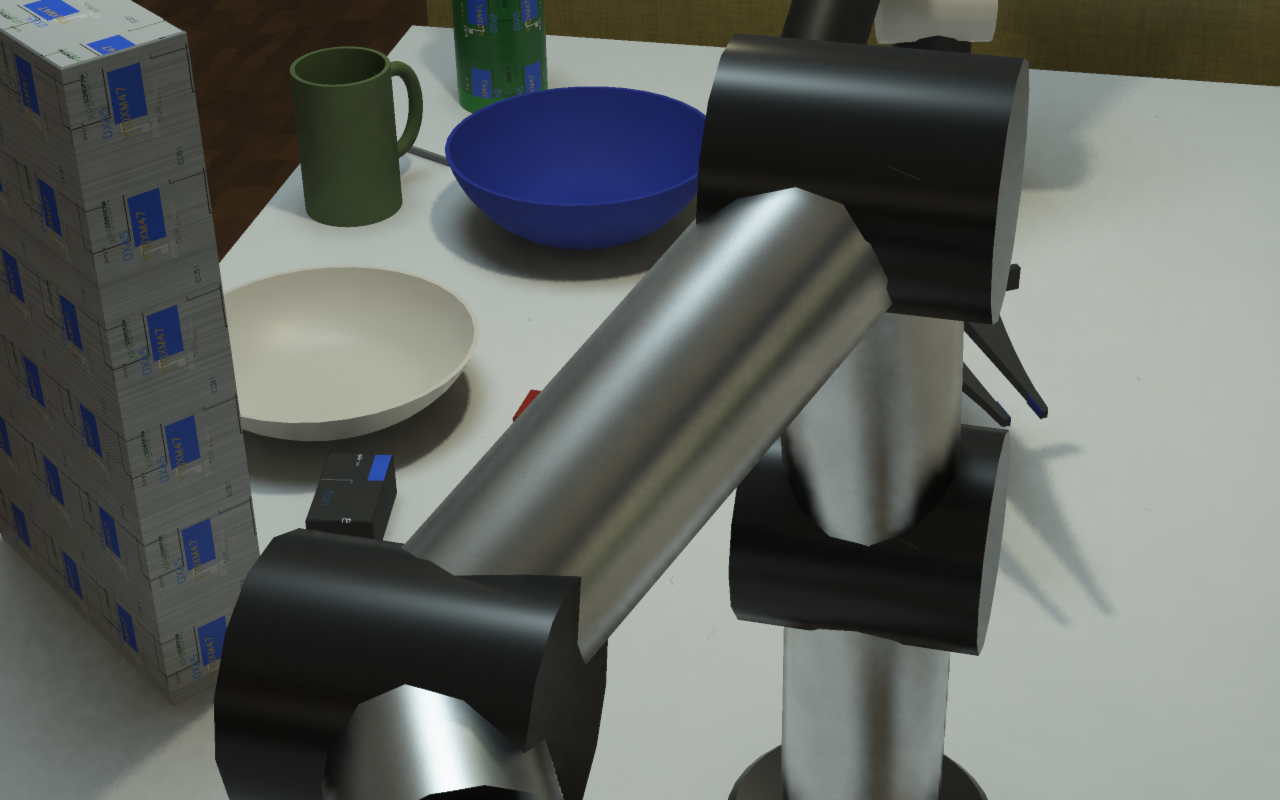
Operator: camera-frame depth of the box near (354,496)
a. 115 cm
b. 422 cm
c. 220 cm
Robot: a
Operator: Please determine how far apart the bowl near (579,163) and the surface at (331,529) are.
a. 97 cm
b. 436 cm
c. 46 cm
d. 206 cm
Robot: c
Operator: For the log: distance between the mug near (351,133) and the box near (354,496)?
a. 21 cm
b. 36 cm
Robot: b
